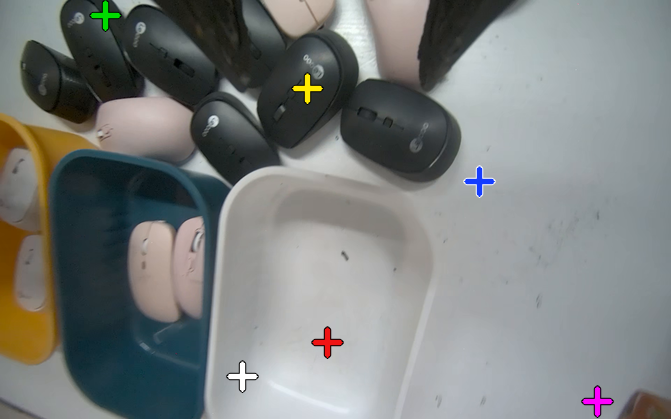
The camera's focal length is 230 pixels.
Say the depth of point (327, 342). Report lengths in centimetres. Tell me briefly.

Around 24.7 cm.

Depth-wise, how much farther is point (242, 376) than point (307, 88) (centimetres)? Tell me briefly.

About 5.7 cm further away.

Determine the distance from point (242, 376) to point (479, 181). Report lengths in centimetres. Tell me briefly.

approx 28.9 cm

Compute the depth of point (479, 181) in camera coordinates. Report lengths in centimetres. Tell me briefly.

20.0 cm.

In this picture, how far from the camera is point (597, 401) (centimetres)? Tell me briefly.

Depth: 20.8 cm.

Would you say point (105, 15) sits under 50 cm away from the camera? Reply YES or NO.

YES

